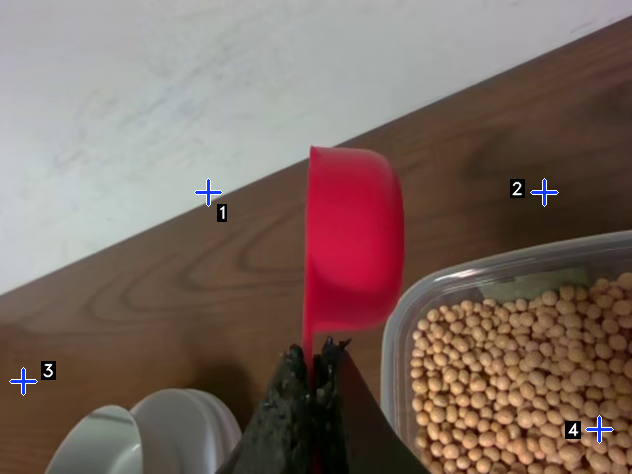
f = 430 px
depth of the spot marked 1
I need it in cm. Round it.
52cm.
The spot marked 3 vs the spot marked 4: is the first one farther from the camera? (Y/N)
Y.
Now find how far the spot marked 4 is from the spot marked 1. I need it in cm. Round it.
45cm.
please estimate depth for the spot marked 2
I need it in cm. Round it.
29cm.
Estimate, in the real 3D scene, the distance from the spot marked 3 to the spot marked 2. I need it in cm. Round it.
68cm.
